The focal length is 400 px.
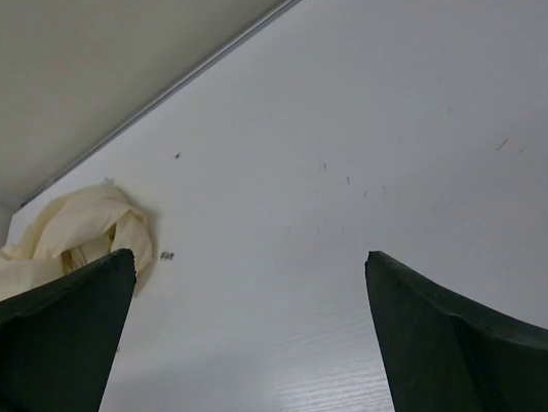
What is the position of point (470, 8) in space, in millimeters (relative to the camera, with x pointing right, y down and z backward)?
(206, -206, -423)

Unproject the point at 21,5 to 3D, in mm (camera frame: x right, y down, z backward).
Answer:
(-374, -296, -580)

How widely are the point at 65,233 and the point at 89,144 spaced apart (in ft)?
1.134

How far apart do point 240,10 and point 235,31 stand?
3.8cm

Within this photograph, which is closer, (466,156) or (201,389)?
(466,156)

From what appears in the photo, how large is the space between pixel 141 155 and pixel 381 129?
1.438ft

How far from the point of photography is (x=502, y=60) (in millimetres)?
382

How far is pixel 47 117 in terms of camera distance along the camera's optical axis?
2.549ft

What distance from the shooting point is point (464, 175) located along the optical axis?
0.366 m

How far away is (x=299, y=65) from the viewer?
1.788 feet

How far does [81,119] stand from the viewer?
31.41 inches

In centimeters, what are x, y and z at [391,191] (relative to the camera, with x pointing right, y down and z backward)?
(11.6, -1.4, -40.2)

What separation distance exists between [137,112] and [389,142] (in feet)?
1.805

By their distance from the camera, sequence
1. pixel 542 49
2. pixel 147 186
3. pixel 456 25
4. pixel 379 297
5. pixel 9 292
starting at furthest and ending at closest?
pixel 147 186
pixel 9 292
pixel 456 25
pixel 542 49
pixel 379 297

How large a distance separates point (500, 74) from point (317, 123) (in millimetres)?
195

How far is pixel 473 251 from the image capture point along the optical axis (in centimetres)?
34.0

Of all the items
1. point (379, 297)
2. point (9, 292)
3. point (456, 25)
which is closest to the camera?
point (379, 297)

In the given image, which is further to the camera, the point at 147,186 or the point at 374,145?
the point at 147,186

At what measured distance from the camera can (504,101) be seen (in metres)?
0.368

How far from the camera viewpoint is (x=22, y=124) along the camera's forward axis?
2.562 ft

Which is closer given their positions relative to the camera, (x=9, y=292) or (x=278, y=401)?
(x=278, y=401)

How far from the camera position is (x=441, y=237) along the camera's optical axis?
1.177ft

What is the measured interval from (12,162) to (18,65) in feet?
0.956
